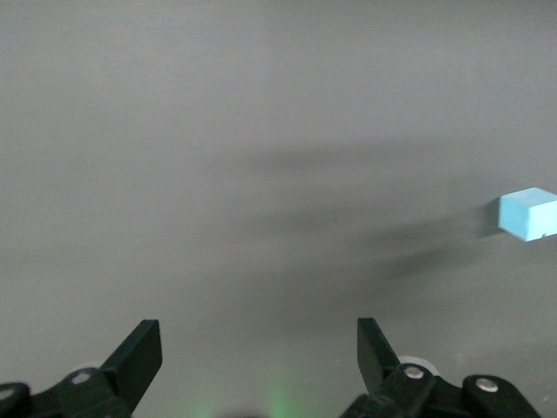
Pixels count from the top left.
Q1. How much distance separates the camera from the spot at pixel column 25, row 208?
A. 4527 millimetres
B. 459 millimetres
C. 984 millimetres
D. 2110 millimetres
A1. B

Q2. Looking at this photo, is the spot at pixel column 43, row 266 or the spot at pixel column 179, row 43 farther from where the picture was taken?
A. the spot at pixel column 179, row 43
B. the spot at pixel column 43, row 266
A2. B

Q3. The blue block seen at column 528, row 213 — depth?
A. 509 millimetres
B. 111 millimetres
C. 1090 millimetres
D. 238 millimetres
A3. A

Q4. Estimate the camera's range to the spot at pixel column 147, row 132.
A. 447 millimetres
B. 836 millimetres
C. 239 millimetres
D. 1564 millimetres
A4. A

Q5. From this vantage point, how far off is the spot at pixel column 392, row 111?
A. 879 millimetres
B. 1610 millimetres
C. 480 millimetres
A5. C

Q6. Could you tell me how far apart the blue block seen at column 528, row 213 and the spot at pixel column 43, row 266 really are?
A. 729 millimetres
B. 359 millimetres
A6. A

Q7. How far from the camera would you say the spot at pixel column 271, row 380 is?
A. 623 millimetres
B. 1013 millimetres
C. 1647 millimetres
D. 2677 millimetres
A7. A

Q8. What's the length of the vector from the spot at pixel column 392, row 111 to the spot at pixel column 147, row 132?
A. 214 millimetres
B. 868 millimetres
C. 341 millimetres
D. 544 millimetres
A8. C

